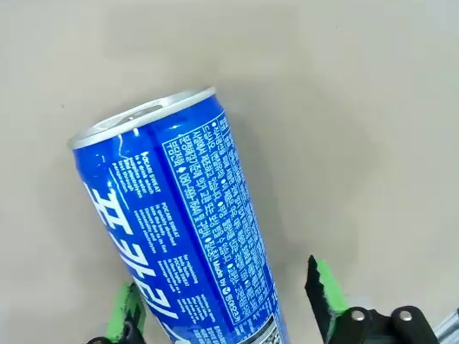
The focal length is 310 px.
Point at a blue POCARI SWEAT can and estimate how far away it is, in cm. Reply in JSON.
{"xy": [158, 165], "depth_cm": 8.2}
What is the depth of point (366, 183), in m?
0.14
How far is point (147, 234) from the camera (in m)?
0.09
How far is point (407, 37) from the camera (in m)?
0.12
